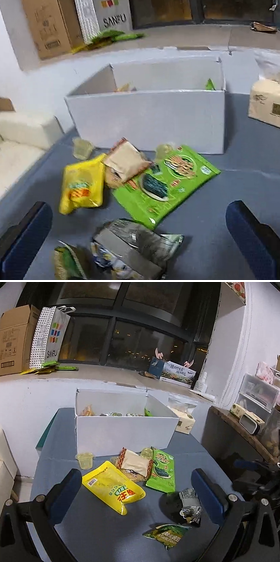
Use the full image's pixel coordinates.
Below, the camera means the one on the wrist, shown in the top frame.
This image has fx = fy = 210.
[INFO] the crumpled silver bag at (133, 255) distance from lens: 186 mm
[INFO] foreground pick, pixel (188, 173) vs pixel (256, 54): Pixel (188, 173)
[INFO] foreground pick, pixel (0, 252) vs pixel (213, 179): Pixel (0, 252)
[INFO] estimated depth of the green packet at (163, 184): 289 mm
